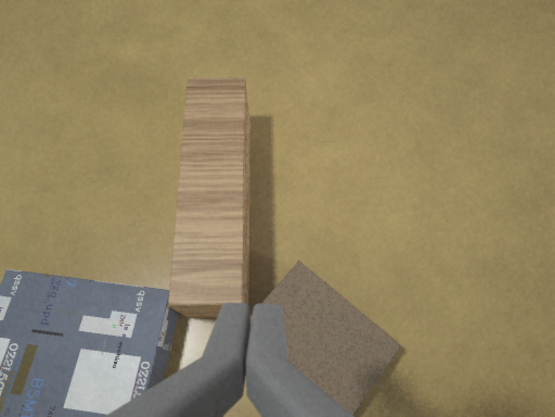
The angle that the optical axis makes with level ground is 67°.
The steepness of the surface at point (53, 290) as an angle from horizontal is 0°.
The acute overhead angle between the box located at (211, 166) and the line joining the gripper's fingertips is 87°.
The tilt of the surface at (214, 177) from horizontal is 0°.
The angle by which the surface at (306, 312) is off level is 0°.
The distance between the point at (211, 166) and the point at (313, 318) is 17 cm.
